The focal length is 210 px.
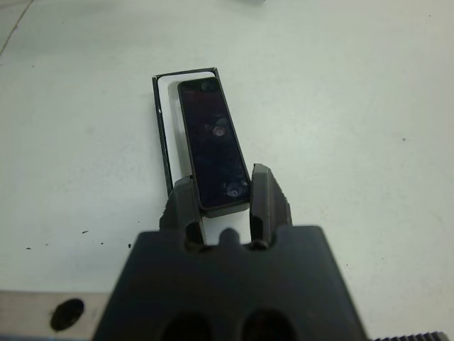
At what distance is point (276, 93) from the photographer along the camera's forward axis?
18.5cm

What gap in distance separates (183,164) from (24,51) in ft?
0.690

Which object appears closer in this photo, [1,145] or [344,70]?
[1,145]

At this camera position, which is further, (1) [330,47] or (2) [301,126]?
(1) [330,47]

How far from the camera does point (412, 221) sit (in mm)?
152

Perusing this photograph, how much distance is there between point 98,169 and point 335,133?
18.8 centimetres

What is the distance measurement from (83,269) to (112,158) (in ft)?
0.254

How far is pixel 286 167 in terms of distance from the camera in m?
0.163

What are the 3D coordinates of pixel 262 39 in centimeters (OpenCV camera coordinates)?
(2.8, -14.0, 20.7)

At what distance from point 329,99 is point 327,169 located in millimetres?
69

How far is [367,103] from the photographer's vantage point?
7.32 inches

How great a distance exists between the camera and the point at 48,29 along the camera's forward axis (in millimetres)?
202

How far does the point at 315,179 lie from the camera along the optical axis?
0.160m

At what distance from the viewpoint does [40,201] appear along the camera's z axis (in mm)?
146

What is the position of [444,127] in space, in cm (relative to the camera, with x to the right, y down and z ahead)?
(18.7, -4.8, 18.1)

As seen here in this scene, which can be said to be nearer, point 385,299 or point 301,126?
point 385,299

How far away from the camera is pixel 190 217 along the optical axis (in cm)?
8.4
